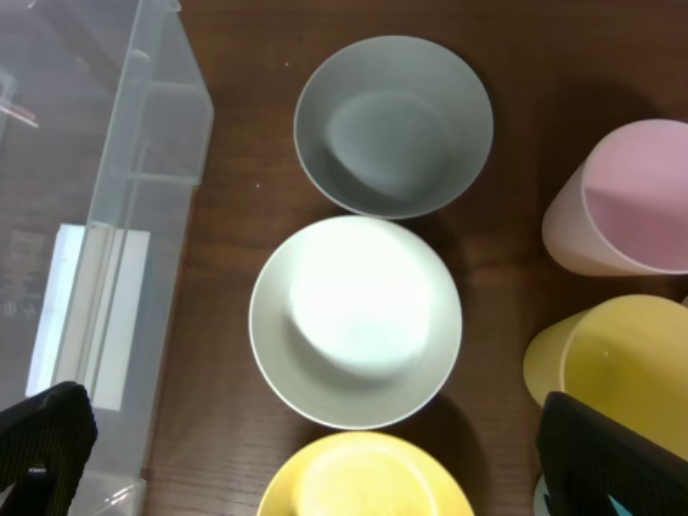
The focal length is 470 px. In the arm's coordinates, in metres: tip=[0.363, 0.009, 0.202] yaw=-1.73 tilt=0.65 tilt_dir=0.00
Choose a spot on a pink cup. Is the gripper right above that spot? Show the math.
Pink cup: at (651, 212)
Spot straight below the gripper: (347, 381)
Gap right in the image ~ 0.182 m
Gap up in the image ~ 0.100 m
Image right, in the arm's axes = (cos(yaw), sin(yaw)) = (cos(-1.73), sin(-1.73)) = (-0.159, -0.987)
Image up, in the arm's axes = (-sin(yaw), cos(yaw)) = (0.987, -0.159)
Move = gap right * image right + gap up * image up = 0.182 * (-0.159, -0.987) + 0.100 * (0.987, -0.159) = (0.070, -0.196) m
New position = tip + move = (0.363, 0.009) + (0.070, -0.196) = (0.433, -0.187) m
Distance to move = sqrt(0.070**2 + (-0.196)**2) = 0.208 m
Lined up (within 0.02 m)? 0.208 >= 0.02, so no
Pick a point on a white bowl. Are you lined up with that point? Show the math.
White bowl: at (356, 308)
Spot straight below the gripper: (347, 381)
Gap right in the image ~ 0.007 m
Gap up in the image ~ 0.047 m
Image right, in the arm's axes = (cos(yaw), sin(yaw)) = (cos(-1.73), sin(-1.73)) = (-0.159, -0.987)
Image up, in the arm's axes = (-sin(yaw), cos(yaw)) = (0.987, -0.159)
Move = gap right * image right + gap up * image up = 0.007 * (-0.159, -0.987) + 0.047 * (0.987, -0.159) = (0.045, -0.014) m
New position = tip + move = (0.363, 0.009) + (0.045, -0.014) = (0.408, -0.005) m
Distance to move = sqrt(0.045**2 + (-0.014)**2) = 0.047 m
Lined up (within 0.02 m)? 0.047 >= 0.02, so no
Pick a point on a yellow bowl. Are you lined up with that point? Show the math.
Yellow bowl: at (361, 473)
Spot straight below the gripper: (347, 381)
Gap right in the image ~ 0.009 m
Gap up in the image ~ -0.055 m
Image right, in the arm's axes = (cos(yaw), sin(yaw)) = (cos(-1.73), sin(-1.73)) = (-0.159, -0.987)
Image up, in the arm's axes = (-sin(yaw), cos(yaw)) = (0.987, -0.159)
Move = gap right * image right + gap up * image up = 0.009 * (-0.159, -0.987) + (-0.055) * (0.987, -0.159) = (-0.056, 0.000) m
New position = tip + move = (0.363, 0.009) + (-0.056, 0.000) = (0.307, 0.009) m
Distance to move = sqrt((-0.056)**2 + 0.000**2) = 0.056 m
Lined up (within 0.02 m)? 0.056 >= 0.02, so no
